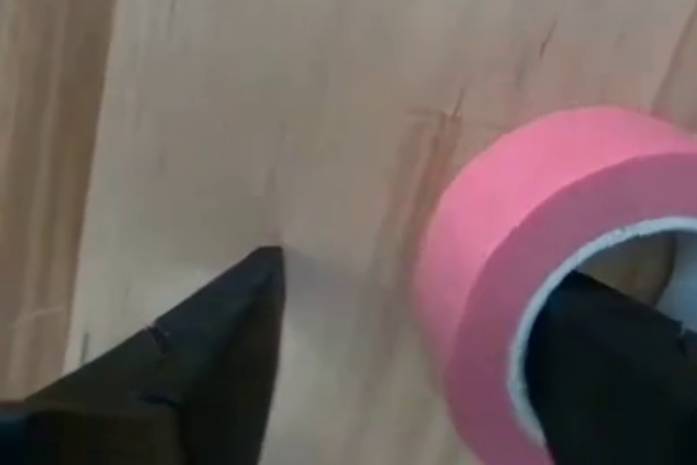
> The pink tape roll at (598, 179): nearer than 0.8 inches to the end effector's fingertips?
no
